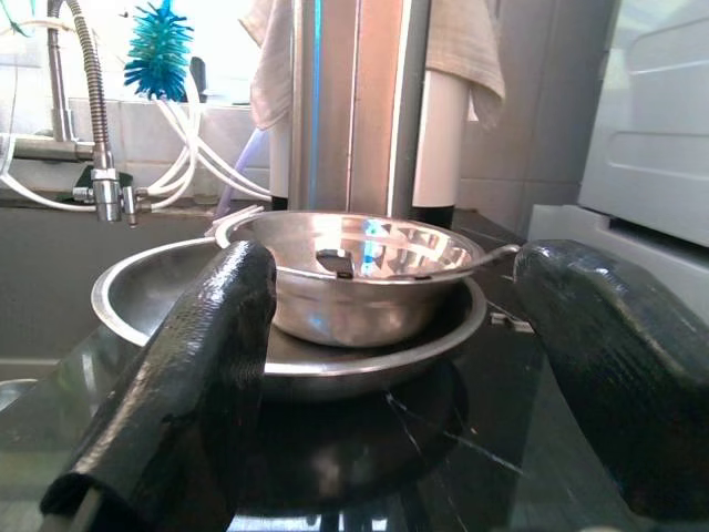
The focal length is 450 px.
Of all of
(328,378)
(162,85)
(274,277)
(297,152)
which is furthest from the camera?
(162,85)

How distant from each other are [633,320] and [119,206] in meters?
0.457

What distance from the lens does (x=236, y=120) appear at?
0.555 metres

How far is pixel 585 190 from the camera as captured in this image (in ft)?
1.448

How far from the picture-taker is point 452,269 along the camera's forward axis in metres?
0.188

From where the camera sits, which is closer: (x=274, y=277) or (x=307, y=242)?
(x=274, y=277)

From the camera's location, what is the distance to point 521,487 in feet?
0.459

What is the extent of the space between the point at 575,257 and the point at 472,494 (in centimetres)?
9.6

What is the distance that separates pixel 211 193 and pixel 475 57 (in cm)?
36.0

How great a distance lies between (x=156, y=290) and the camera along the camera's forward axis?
245 mm

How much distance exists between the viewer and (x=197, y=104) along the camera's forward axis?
55.2cm

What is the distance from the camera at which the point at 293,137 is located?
34.9 centimetres

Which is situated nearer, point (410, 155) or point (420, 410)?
point (420, 410)

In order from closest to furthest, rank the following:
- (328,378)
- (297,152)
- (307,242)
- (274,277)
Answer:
(274,277) < (328,378) < (307,242) < (297,152)

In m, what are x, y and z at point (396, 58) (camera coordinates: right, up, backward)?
(0.033, 0.152, -0.329)

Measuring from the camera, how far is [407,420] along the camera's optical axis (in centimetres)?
17.0

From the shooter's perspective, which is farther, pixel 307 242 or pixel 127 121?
pixel 127 121

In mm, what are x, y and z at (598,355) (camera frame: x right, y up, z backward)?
(39, -15, -69)

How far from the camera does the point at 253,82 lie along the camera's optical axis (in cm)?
43.4

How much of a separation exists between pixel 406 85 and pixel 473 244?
0.163 m

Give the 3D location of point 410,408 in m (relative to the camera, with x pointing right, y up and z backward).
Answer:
(0.023, -0.061, -0.177)

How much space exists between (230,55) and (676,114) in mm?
520

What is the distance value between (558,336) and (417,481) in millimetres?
88
